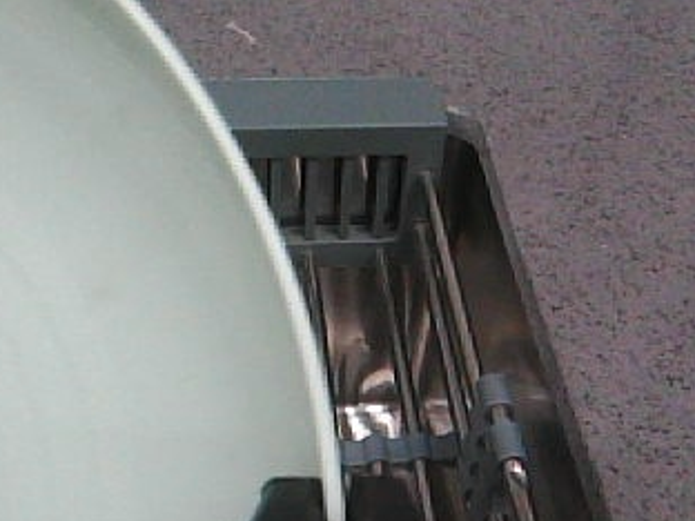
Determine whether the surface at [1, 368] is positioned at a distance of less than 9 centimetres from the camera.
no

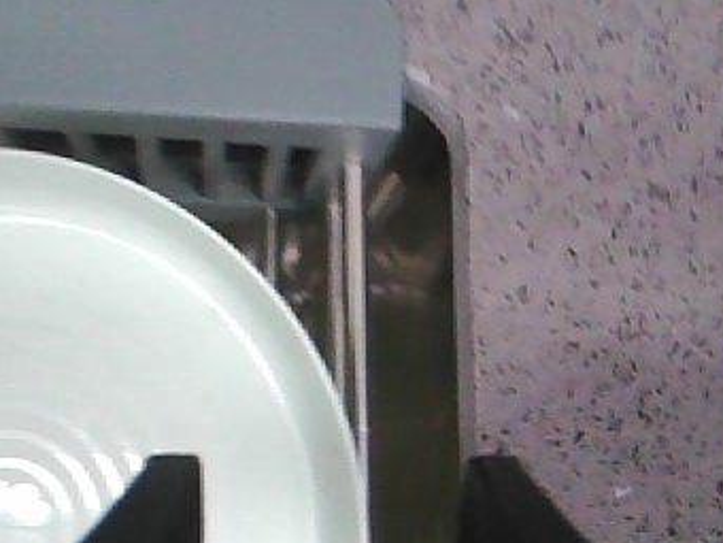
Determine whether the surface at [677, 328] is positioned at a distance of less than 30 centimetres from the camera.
yes

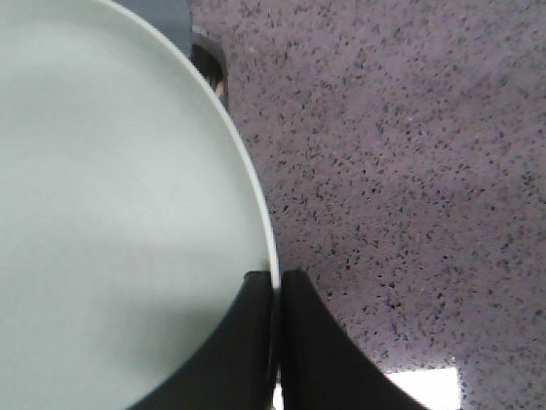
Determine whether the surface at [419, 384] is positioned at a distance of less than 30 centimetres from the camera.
yes

